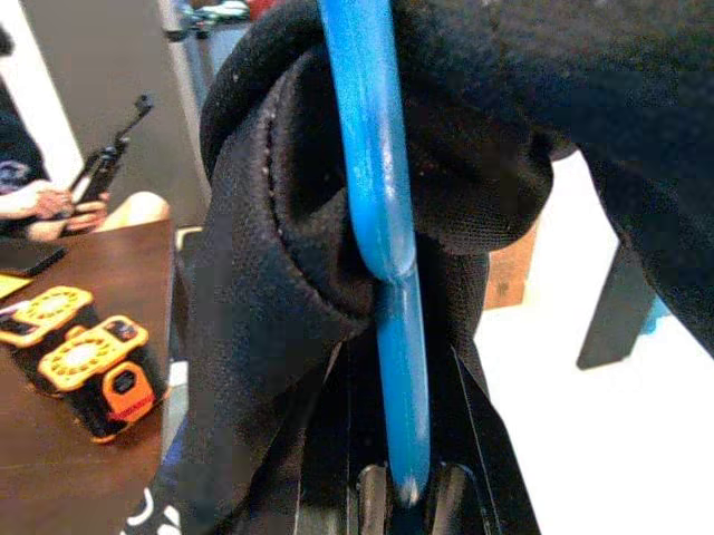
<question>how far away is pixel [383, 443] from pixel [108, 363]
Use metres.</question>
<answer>about 0.439 metres</answer>
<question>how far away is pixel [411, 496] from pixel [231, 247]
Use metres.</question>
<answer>about 0.045 metres</answer>
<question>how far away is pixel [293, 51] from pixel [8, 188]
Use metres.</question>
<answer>about 1.102 metres</answer>
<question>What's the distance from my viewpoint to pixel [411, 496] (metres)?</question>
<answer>about 0.065 metres</answer>
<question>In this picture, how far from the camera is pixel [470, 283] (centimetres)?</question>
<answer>about 9.4 centimetres</answer>
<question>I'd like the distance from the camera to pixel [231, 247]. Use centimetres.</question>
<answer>about 6.5 centimetres</answer>
